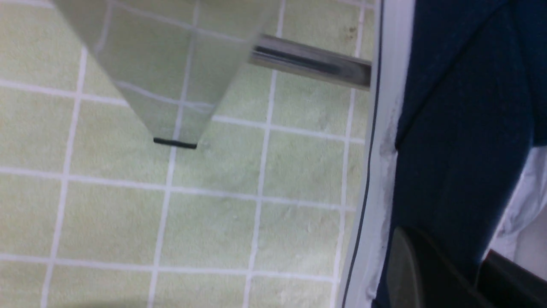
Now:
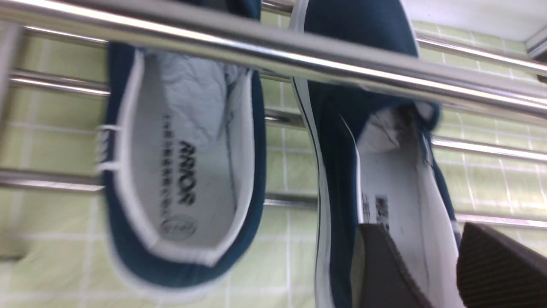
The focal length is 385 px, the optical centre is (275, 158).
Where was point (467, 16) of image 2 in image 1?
out of view
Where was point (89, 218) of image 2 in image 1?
[266, 102]
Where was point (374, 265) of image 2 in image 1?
on the gripper
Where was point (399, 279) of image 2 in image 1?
on the gripper
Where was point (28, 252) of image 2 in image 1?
[199, 135]
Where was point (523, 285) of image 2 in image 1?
on the gripper
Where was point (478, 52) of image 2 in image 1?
out of view
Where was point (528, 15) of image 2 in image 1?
out of view
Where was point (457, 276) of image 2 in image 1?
on the gripper
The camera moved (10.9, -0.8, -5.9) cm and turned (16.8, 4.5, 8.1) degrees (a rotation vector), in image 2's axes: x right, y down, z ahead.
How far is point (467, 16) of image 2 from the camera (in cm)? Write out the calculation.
In image 1: out of view, so can't triangulate
Depth ≈ 44.2 cm
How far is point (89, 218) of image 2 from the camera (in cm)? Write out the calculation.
In image 1: (266, 102)
Lens distortion: small
Corrected for the turn = (266, 102) rotated by (-16.8, -4.5, -8.1) degrees = (236, 219)
Parallax in x = 236 - 89 = 147 px
Pixels from centre = 236 - 275 = -39 px
Depth = (focal length * move right - pixels from centre * move ahead) / parallax = (385 * 10.9 - (-39) * (-5.9)) / 147 = (4196.5 - 230.1) / 147 = 3966.4 / 147 = 27.0 cm
